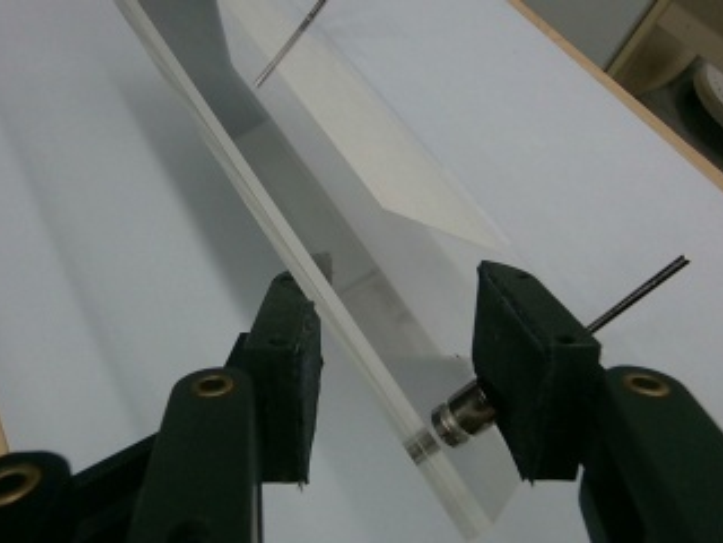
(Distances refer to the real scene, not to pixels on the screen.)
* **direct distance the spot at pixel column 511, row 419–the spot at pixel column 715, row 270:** 33.9 centimetres
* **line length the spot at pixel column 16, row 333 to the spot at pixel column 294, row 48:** 27.2 centimetres
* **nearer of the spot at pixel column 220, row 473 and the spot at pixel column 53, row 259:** the spot at pixel column 220, row 473
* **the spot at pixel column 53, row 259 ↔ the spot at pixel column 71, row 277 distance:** 1.4 centimetres
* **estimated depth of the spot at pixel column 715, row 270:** 34.3 centimetres
